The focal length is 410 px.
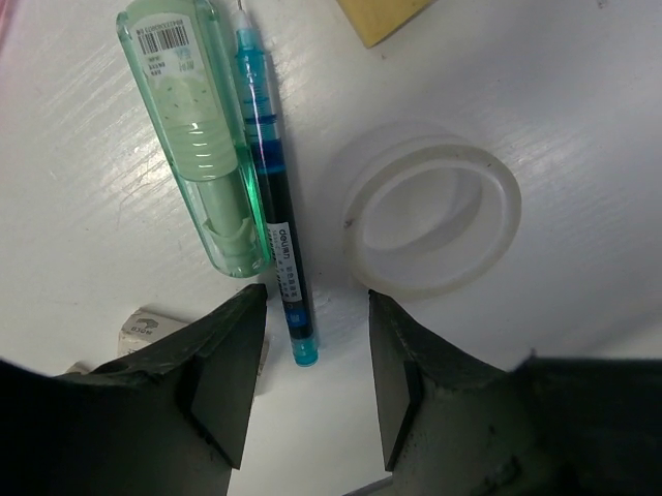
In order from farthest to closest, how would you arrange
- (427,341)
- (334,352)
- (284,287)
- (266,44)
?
(334,352) → (284,287) → (266,44) → (427,341)

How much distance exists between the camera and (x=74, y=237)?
0.145 meters

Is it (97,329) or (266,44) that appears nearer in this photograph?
(266,44)

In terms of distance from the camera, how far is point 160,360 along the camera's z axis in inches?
3.14

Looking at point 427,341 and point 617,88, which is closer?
point 427,341

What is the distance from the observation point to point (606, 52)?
11.5cm

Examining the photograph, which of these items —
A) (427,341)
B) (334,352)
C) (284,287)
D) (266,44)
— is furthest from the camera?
(334,352)

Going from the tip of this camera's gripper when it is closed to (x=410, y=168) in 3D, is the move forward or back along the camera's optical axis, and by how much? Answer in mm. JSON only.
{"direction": "back", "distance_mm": 26}

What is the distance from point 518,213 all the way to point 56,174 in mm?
156

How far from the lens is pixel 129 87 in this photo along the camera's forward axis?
0.405 ft

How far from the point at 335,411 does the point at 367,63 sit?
0.137 meters

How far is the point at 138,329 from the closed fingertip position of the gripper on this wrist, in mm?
68

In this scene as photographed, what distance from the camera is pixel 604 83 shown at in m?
0.118

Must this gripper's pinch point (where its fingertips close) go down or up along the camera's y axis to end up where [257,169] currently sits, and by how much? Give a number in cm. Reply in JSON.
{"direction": "up", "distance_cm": 4.2}

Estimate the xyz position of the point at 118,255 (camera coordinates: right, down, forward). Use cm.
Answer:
(-7.8, 0.1, 14.8)

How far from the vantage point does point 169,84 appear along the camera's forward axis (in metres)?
0.112

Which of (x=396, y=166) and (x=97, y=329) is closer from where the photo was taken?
(x=396, y=166)

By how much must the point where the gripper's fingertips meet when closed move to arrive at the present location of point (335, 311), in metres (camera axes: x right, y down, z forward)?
(0.008, 0.006, 0.005)

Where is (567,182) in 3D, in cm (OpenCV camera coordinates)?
(7.7, -2.3, 13.1)

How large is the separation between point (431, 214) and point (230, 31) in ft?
0.271

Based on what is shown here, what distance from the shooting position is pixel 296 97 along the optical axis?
123mm

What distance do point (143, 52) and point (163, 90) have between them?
0.036 ft

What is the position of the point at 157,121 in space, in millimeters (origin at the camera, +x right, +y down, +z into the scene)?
(-50, -38, 118)

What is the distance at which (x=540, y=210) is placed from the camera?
135mm

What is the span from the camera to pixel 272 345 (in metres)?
0.162

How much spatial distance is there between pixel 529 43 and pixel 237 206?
0.322ft

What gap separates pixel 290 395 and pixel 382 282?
0.069 m
